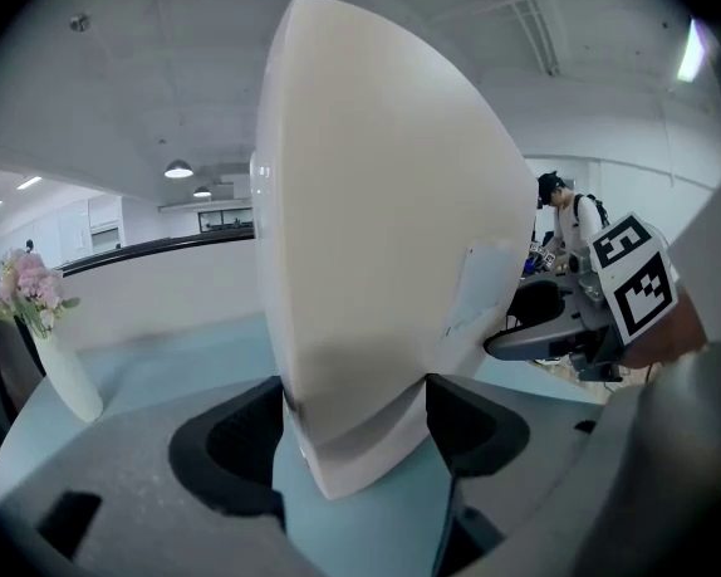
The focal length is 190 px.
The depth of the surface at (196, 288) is 433 millimetres.
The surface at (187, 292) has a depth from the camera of 419 millimetres.
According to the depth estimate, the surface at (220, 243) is 446 millimetres from the camera.
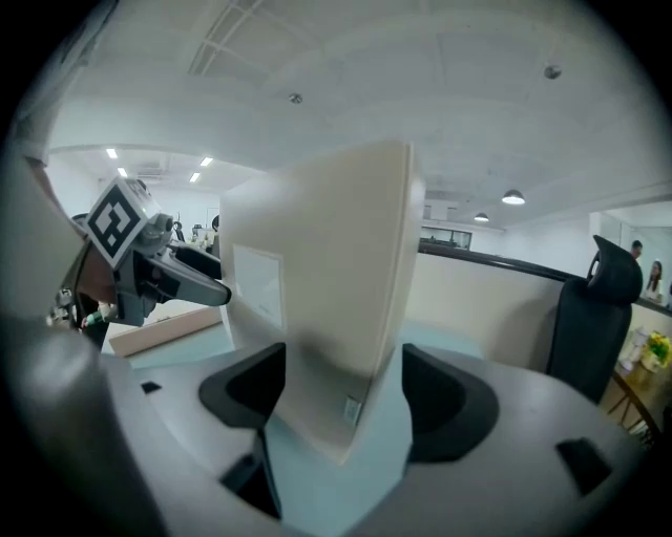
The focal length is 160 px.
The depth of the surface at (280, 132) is 2367 millimetres.
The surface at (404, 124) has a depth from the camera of 2552 millimetres.
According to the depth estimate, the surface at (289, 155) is 2746 millimetres from the camera.
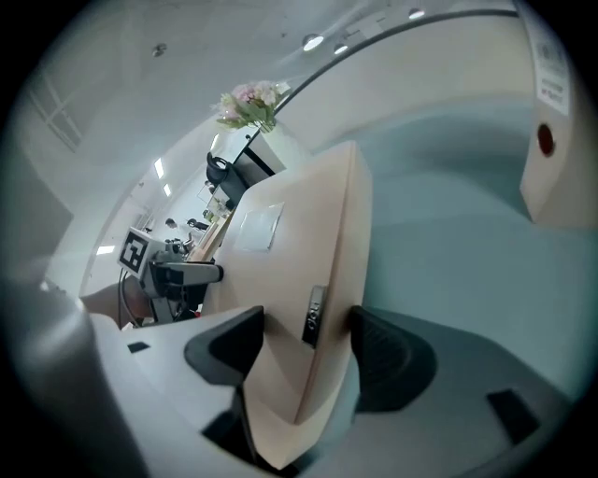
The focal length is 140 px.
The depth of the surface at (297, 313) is 90 millimetres.
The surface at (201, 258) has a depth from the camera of 1023 millimetres.
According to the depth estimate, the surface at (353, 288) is 94 millimetres from the camera.
